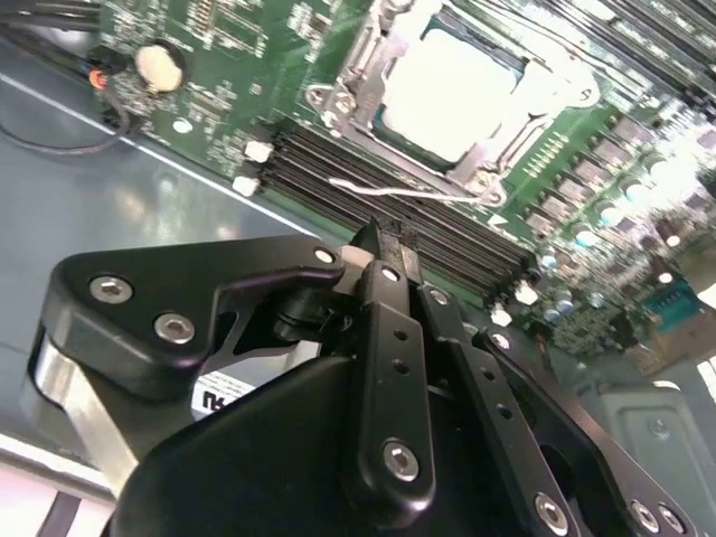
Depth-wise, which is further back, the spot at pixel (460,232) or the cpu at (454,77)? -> spot at pixel (460,232)
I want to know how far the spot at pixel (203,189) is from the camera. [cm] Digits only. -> 21.9
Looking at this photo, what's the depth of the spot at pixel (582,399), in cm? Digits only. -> 21.9
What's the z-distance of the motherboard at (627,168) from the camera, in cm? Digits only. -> 18.9
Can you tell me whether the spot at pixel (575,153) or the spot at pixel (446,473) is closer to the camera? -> spot at pixel (446,473)
